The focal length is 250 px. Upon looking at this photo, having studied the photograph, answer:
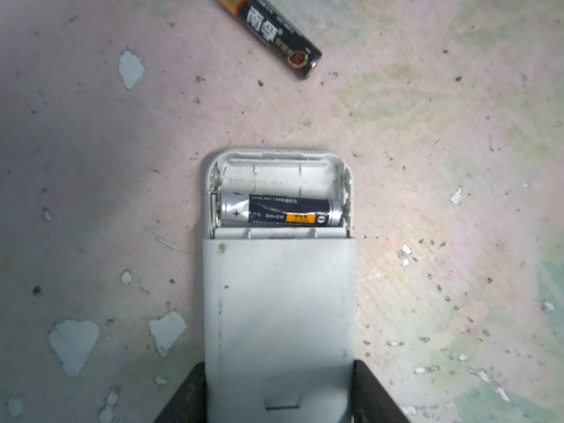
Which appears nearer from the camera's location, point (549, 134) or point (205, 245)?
point (205, 245)

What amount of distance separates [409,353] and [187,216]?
0.351 ft

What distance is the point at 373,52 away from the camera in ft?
0.342

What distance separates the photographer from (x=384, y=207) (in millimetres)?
103

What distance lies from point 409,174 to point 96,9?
0.133m

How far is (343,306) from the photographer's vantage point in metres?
0.085

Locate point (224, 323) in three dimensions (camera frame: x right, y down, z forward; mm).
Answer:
(-19, 35, 79)

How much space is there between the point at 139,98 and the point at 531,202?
6.55 inches

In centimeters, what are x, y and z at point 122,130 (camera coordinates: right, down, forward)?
(-6.1, -2.8, 9.5)

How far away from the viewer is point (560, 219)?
110 mm

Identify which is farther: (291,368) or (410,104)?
(410,104)

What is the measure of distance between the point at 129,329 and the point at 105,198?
4.8 centimetres

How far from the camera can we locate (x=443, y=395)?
103 millimetres

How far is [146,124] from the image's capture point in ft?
0.313

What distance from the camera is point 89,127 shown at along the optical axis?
0.307 ft

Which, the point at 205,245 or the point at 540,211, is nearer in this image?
the point at 205,245

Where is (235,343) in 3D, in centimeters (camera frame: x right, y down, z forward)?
(-1.5, 4.1, 7.9)

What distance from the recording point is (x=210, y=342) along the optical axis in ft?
0.259

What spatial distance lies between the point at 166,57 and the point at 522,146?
0.149m

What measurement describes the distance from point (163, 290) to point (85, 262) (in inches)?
1.21

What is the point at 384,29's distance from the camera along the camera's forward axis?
4.13 inches
